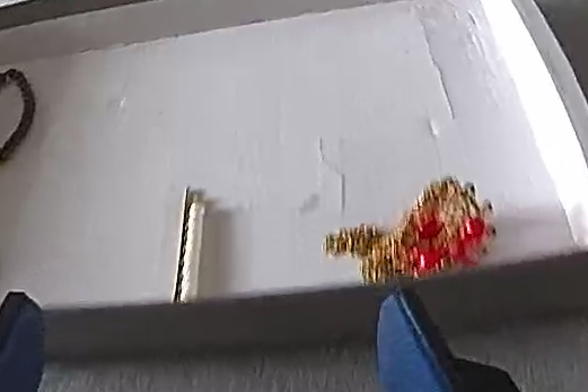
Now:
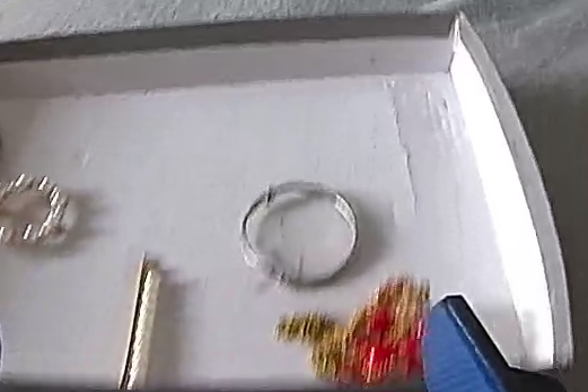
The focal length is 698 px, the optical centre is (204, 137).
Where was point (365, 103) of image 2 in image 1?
[393, 26]
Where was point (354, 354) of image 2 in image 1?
[404, 260]
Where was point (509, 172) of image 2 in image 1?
[542, 73]
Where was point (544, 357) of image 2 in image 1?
out of view
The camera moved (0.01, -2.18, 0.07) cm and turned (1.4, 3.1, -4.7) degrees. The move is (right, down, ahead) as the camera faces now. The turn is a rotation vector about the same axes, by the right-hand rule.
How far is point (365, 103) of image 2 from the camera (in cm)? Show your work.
Match in image 1: (393, 26)
Lens distortion: too large to triangulate
Depth ≈ 32.6 cm
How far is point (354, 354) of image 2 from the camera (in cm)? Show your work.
Match in image 1: (404, 260)
Lens distortion: too large to triangulate
Depth ≈ 22.2 cm
